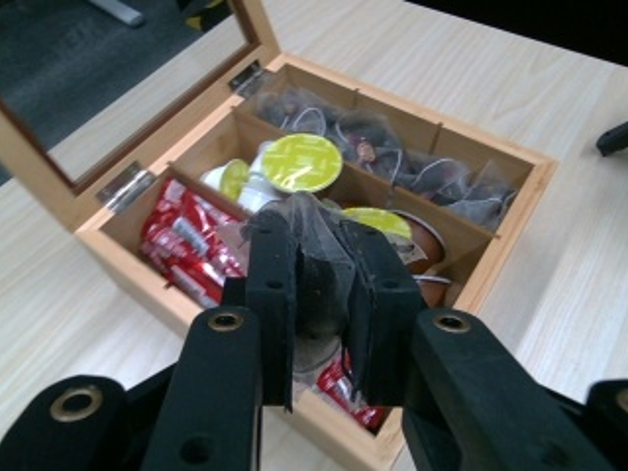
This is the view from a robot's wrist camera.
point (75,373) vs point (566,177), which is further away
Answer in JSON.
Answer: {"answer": "point (566,177)"}
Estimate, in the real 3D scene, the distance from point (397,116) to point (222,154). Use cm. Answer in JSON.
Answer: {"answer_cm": 14.1}
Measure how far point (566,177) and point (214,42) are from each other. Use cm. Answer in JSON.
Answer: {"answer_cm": 32.6}
